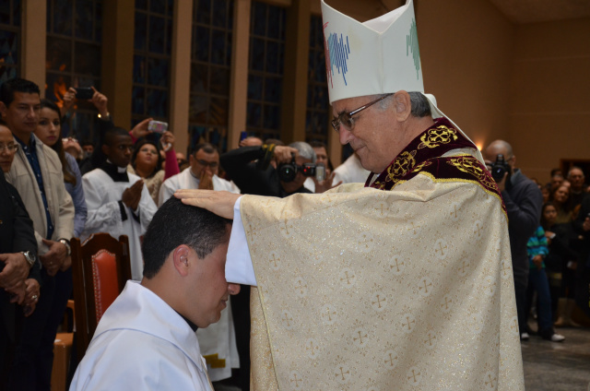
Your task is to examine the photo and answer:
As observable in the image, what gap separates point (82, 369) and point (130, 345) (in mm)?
116

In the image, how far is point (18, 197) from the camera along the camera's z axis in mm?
3156

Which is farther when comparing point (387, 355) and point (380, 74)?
point (380, 74)

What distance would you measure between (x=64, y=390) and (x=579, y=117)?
15.6 meters

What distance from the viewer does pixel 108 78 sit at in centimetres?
1012

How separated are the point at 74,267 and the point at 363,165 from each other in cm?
157

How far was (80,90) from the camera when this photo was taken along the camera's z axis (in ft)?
16.1

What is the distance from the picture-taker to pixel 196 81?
37.9 feet

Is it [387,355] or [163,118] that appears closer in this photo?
[387,355]

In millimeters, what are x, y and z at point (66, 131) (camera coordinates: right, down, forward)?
(-3371, -947, 9680)

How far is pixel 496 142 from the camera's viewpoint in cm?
539

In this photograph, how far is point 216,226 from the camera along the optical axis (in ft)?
5.43

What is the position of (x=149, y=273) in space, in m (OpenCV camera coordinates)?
(-0.35, 0.19, 1.59)

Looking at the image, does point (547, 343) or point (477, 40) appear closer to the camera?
point (547, 343)

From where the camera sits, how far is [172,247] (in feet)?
5.18

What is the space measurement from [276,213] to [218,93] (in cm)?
1039

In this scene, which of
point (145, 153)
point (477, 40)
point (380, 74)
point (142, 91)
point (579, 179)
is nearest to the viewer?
point (380, 74)

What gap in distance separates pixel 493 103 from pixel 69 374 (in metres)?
15.2

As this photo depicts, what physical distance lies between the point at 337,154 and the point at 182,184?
26.9ft

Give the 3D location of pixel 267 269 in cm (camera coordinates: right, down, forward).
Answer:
(-7, 19, 167)

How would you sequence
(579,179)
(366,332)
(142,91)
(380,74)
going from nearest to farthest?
1. (366,332)
2. (380,74)
3. (579,179)
4. (142,91)

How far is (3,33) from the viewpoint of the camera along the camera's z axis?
29.6ft

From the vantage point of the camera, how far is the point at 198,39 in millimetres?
11453
